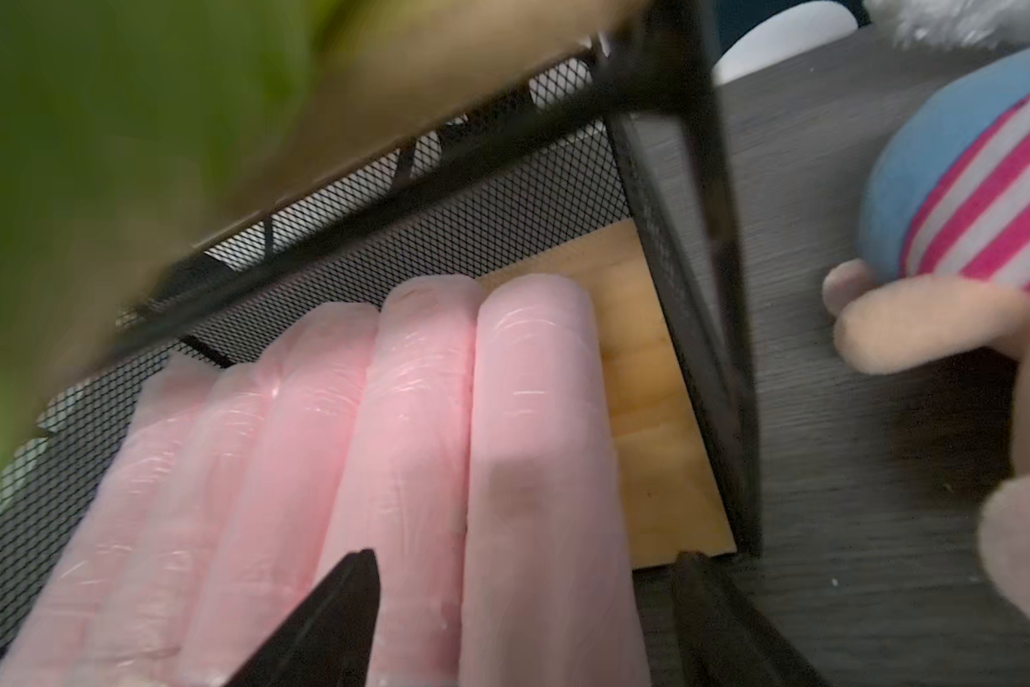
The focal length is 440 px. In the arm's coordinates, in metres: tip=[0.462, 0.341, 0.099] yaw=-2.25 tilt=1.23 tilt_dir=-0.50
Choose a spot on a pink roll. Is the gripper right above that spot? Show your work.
Pink roll: at (552, 652)
Where the gripper would land: (560, 588)
Offset right in the image ≈ -0.002 m
Offset up in the image ≈ -0.012 m
Image right, in the arm's axes = (cos(yaw), sin(yaw)) = (cos(-2.25), sin(-2.25)) = (-0.628, -0.778)
Image up, in the arm's axes = (-sin(yaw), cos(yaw)) = (0.778, -0.628)
Move = offset right * image right + offset up * image up = -0.002 * (-0.628, -0.778) + (-0.012) * (0.778, -0.628) = (-0.008, 0.009) m
Target = tip + move = (0.462, 0.341) + (-0.008, 0.009) = (0.454, 0.350) m
Length of the move = sqrt((-0.008)^2 + 0.009^2) = 0.012 m
Lined up (within 0.02 m)? 0.012 < 0.02, so yes
